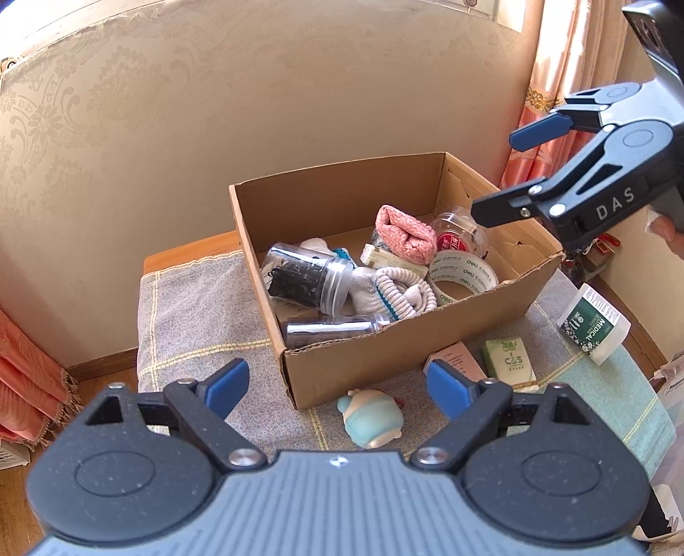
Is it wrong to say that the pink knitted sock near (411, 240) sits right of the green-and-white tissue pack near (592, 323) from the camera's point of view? Yes.
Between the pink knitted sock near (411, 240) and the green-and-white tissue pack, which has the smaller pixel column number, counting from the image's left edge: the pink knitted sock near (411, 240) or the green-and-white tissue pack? The pink knitted sock.
